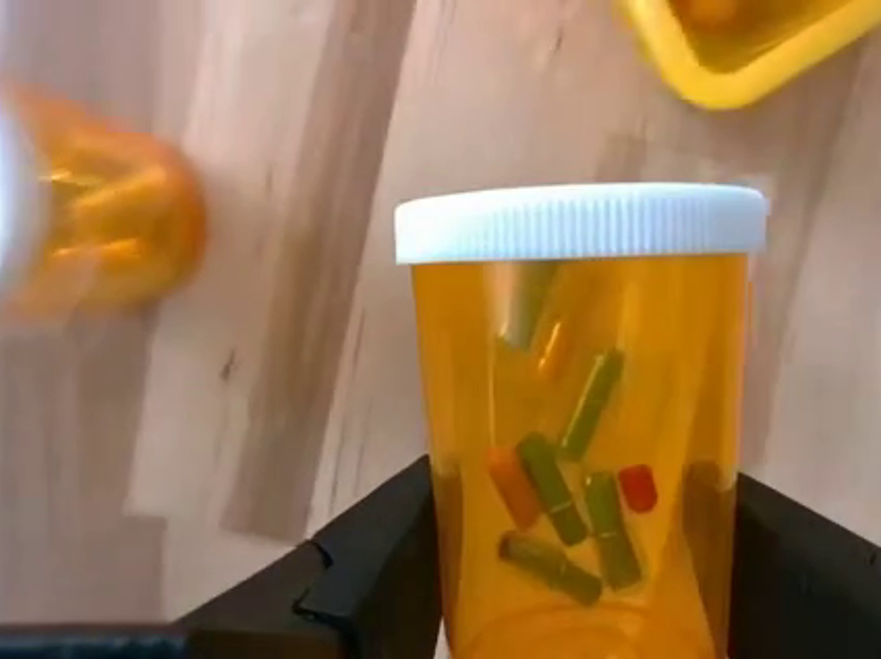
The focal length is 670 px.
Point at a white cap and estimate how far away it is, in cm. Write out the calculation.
Location: (573, 220)
Edges: (397, 228), (766, 214)
Size in pixels = sqrt((766 - 397)**2 + (228 - 214)**2) = 369 px
Actual size ~ 4.3 cm
Distance from the camera = focal length * actual size / size in pixels = 670 * 4.3 / 369 = 7.8 cm
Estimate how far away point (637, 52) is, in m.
0.146
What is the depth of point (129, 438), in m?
0.157
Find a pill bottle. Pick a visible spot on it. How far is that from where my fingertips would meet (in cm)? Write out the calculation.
Where the fingertips would meet: at (583, 496), depth ~ 11.0 cm
Pill bottle: at (583, 276), depth ~ 7.4 cm
Forward = object depth - fingertip depth = 7.4 - 11.0 = -3.6 cm
Right of the fingertips ~ -0.3 cm
Down from the fingertips ~ -3.0 cm
Straight-line distance = sqrt(forward**2 + right**2 + down**2) = sqrt((-3.6)**2 + (-0.3)**2 + (-3.0)**2) = 4.7 cm
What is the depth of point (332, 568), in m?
0.068
